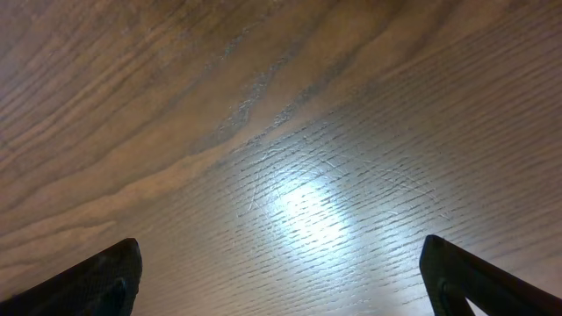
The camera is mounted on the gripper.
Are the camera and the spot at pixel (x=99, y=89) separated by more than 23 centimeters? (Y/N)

N

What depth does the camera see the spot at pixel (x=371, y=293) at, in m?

0.217 meters

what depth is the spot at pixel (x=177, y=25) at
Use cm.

15.9 centimeters

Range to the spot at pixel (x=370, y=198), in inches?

7.3 inches

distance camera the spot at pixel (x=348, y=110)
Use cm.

16.6 centimeters

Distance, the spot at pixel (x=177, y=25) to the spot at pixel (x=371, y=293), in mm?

227 millimeters

